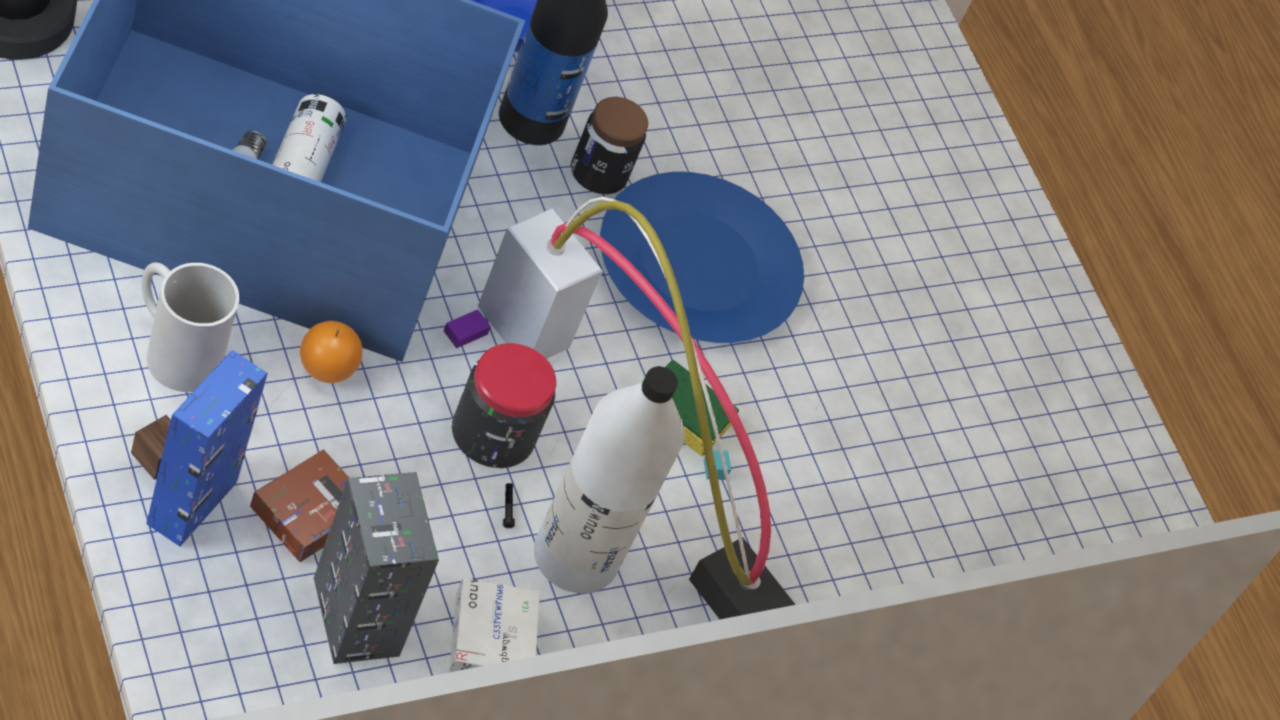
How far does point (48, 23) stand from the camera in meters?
2.837

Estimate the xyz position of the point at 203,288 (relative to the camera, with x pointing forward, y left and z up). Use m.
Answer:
(2.643, 0.427, 0.070)

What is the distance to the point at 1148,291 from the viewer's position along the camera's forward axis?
4.294 meters

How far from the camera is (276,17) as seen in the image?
2.839 meters

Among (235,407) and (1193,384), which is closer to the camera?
(235,407)

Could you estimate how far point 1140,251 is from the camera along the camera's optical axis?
14.238ft

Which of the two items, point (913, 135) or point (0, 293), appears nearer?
point (913, 135)

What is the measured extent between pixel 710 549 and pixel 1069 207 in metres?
1.798

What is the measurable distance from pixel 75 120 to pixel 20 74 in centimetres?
28.7

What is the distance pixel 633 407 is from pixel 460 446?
0.308m

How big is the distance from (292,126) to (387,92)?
117 millimetres

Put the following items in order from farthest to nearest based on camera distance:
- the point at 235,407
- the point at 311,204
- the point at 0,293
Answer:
the point at 0,293 → the point at 311,204 → the point at 235,407

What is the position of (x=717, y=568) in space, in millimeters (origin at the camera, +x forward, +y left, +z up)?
(2662, -76, -205)

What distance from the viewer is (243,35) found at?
9.420 ft

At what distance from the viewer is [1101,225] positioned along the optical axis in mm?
4350

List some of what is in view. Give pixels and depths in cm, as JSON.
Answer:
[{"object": "box", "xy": [302, 504], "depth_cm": 259.2}]

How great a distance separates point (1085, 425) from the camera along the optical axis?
116.18 inches

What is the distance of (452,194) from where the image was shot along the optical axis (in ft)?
9.493
